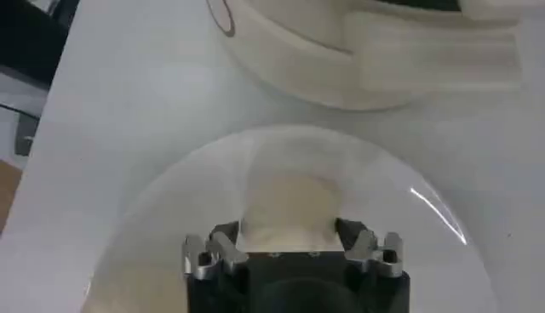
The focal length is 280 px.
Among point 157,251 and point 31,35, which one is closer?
point 157,251

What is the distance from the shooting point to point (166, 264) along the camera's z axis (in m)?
0.220

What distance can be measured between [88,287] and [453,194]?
1.005 ft

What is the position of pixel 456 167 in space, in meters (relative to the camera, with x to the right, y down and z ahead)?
(0.166, 0.006, 0.252)

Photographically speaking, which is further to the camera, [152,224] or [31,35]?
[31,35]

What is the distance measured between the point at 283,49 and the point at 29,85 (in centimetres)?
85.6

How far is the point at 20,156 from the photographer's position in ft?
2.437

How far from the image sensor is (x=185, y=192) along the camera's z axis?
225mm

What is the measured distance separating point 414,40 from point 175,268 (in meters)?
0.223

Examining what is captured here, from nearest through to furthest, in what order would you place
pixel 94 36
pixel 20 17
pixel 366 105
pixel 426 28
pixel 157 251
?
pixel 426 28, pixel 157 251, pixel 366 105, pixel 94 36, pixel 20 17

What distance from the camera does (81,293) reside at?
225mm

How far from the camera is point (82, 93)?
0.262 meters

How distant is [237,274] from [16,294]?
0.226 m

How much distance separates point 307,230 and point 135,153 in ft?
0.551

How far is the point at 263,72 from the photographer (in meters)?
0.245

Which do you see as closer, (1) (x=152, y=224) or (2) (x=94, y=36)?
(1) (x=152, y=224)

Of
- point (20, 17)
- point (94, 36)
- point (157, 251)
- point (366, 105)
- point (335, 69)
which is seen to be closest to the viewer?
point (335, 69)

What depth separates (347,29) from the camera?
0.482 feet

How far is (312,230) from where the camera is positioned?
0.201m

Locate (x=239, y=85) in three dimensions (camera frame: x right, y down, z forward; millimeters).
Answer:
(-33, -72, 267)

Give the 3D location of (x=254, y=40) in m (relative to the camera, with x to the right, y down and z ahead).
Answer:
(-0.016, -0.093, 0.213)

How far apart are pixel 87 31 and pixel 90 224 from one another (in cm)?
19.1

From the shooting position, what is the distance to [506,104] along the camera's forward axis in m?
0.267
